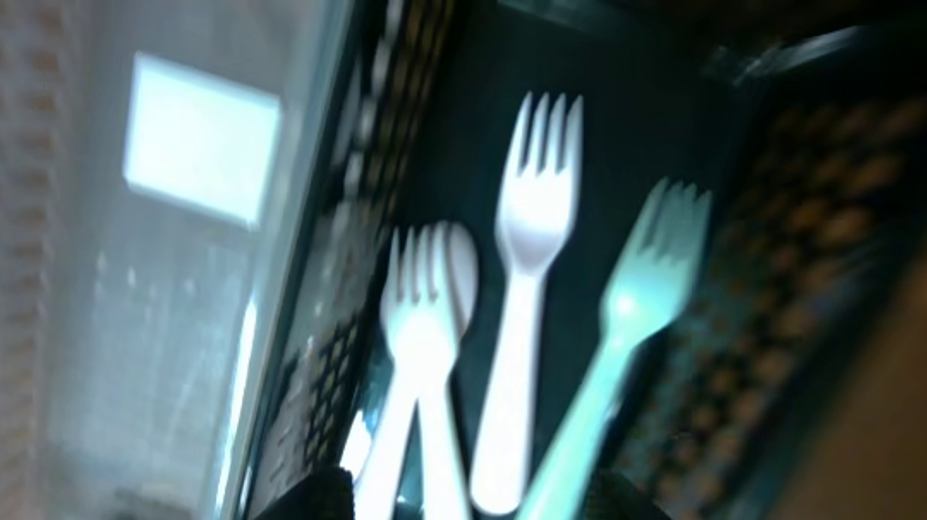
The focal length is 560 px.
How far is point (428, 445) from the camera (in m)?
0.220
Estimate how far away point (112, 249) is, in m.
0.216
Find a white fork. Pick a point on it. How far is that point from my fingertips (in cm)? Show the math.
Where the fingertips would meet: at (465, 511), depth ≈ 9.5 cm
White fork: at (538, 194), depth ≈ 18.7 cm
Ahead = object depth - fingertip depth = 18.7 - 9.5 = 9.2 cm
Right of the fingertips ≈ 2.4 cm
Down from the fingertips ≈ -7.2 cm
Total distance = sqrt(ahead^2 + right^2 + down^2) = sqrt(9.2^2 + 2.4^2 + (-7.2)^2) = 11.9 cm
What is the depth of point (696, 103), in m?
0.180
